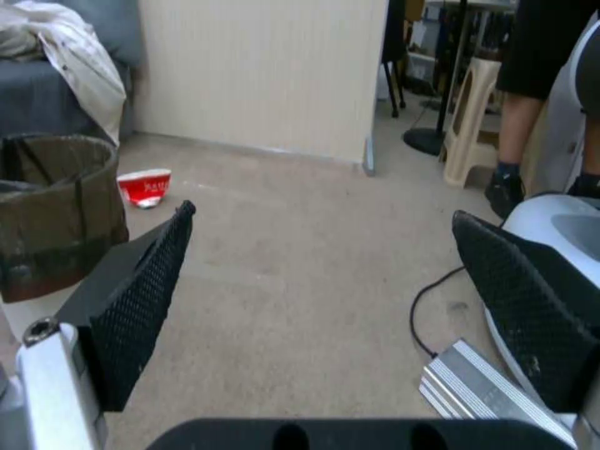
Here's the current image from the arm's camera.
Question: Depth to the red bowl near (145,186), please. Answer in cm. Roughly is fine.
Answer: Roughly 98 cm from the viewpoint.

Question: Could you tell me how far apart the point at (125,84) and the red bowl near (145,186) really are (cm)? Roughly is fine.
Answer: It comes to 62 cm.

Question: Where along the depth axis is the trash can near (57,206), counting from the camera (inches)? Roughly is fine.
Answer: About 19 in.

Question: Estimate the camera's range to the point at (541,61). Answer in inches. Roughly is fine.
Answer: I'd say 42 in.

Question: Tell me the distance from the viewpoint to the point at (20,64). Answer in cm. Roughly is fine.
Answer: Depth: 104 cm.

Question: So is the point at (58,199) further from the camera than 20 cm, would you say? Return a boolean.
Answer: True

